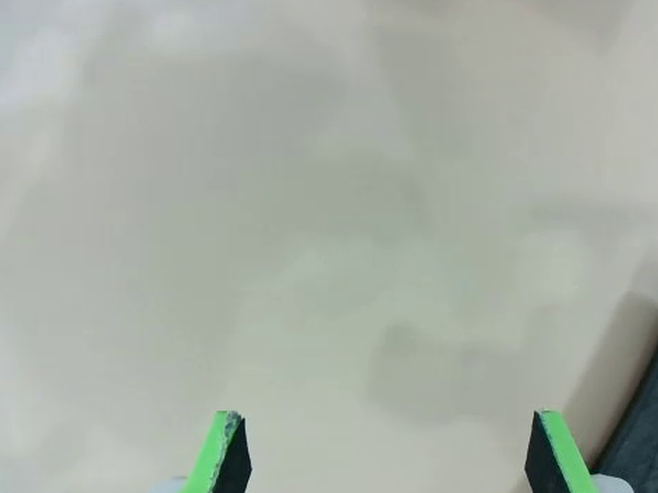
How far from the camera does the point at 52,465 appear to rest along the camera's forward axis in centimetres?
27.2

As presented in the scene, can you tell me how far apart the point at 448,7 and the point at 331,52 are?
8.3cm

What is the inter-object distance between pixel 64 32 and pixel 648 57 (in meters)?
0.424

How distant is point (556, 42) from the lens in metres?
0.287

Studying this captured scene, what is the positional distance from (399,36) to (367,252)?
0.458 feet

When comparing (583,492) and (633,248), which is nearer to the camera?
(583,492)

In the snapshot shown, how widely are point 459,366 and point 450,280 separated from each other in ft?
0.155

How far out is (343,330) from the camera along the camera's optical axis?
0.268 meters

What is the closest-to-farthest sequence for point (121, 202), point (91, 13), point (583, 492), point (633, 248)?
point (583, 492) < point (633, 248) < point (121, 202) < point (91, 13)

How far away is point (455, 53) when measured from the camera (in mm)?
291

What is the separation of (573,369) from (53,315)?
0.317 m

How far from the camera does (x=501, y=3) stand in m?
0.295

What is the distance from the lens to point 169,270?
28.4 centimetres

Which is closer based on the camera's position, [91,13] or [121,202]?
[121,202]

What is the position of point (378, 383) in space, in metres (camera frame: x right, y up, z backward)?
(0.026, -0.073, -0.261)

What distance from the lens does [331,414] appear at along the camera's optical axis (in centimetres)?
26.1

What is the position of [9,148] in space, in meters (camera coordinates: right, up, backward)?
(-0.236, 0.075, -0.313)

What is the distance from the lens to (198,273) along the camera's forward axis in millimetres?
282

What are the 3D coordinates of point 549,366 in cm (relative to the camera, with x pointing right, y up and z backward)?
(12.1, -6.6, -25.2)

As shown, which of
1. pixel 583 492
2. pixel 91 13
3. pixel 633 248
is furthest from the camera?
pixel 91 13

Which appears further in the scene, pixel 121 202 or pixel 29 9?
pixel 29 9

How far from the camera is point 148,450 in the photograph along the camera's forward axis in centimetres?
26.8

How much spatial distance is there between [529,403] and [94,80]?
1.138 feet
